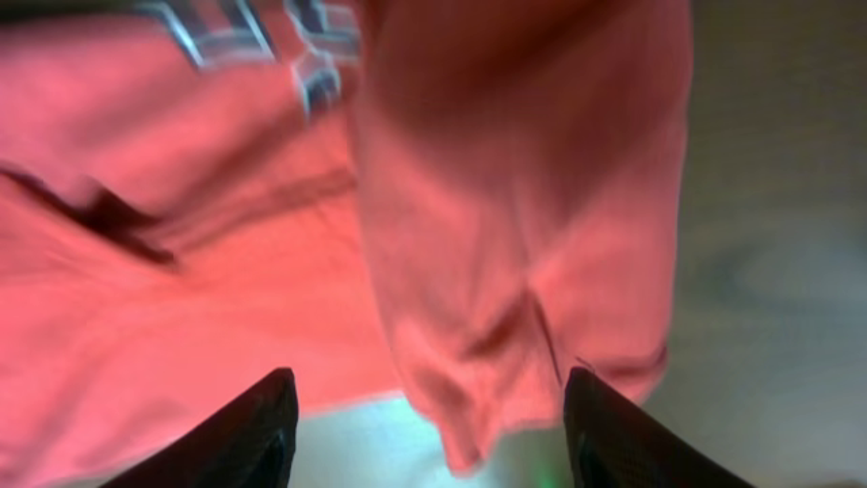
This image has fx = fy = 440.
I need the distance between the fingertips and the red fabric at <329, 255>.

10.0 cm

